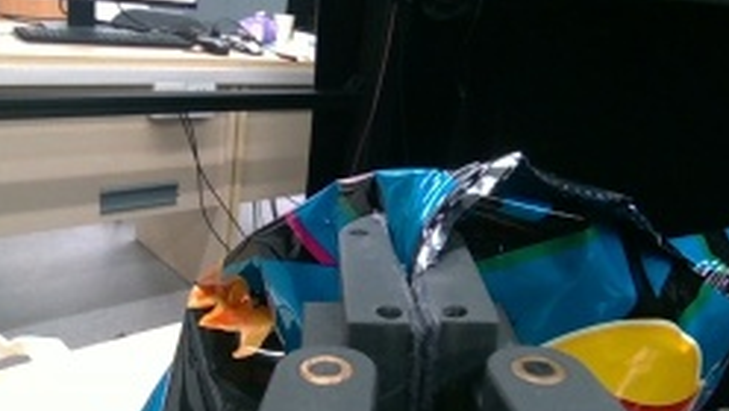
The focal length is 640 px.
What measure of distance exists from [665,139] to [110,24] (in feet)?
4.886

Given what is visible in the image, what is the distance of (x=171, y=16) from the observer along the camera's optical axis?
201.5cm

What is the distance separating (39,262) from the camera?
1.952 m

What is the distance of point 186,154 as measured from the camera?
1.645m

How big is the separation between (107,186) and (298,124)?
563mm

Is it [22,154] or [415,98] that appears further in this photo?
[415,98]

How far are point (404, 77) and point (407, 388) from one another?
1.563 meters

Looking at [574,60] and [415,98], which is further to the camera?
[415,98]

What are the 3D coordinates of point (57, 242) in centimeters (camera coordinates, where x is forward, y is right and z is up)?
(210.1, -104.2, -12.4)

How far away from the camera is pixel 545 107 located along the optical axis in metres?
1.424

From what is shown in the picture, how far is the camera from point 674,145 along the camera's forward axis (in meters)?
1.242

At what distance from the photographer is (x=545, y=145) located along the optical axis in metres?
1.435

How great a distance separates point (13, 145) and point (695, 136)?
1391 mm

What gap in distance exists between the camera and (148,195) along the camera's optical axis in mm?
1622

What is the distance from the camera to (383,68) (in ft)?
5.082

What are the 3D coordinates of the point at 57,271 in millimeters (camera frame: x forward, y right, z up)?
(1916, -952, -204)

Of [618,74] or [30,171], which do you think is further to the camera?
[30,171]
